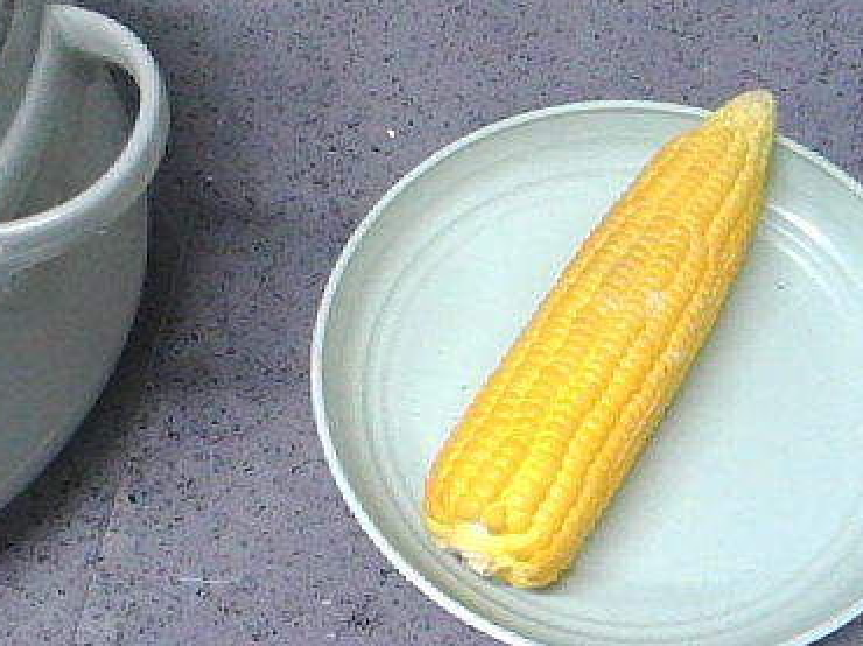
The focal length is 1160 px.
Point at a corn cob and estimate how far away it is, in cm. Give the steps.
Pixel: (528, 474)
Edges: (554, 290), (687, 372)
Span in pixels = sqrt((687 - 554)^2 + (372 - 290)^2) = 156 px
Physical span ≈ 4.5 cm
Distance from the camera = focal length * physical span / span in pixels = 1160 * 4.5 / 156 = 33.5 cm
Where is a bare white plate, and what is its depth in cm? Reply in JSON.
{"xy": [791, 486], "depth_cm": 35.0}
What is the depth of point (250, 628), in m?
0.343
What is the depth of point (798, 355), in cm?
36.9
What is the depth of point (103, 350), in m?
0.337
